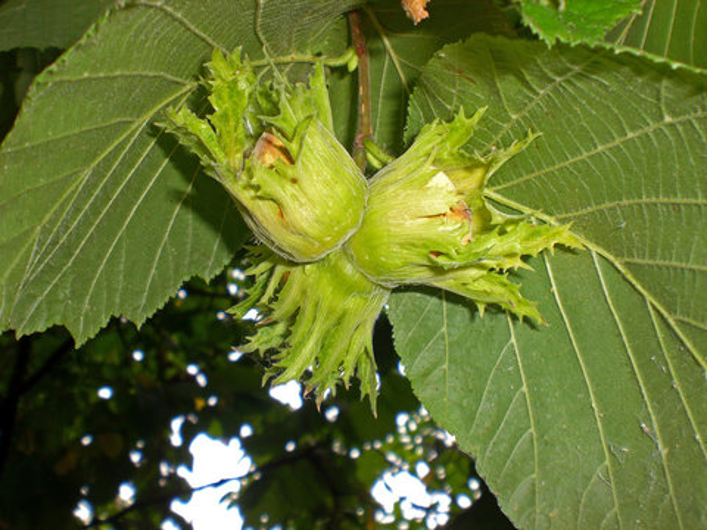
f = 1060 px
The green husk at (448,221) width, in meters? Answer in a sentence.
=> Edge to edge, the green husk at (448,221) spans 0.03 meters.
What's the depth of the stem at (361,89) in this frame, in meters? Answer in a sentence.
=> The range from the camera to the stem at (361,89) is 0.19 meters.
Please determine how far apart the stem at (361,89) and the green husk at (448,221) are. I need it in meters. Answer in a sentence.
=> Going straight from the stem at (361,89) to the green husk at (448,221) covers 0.04 meters.
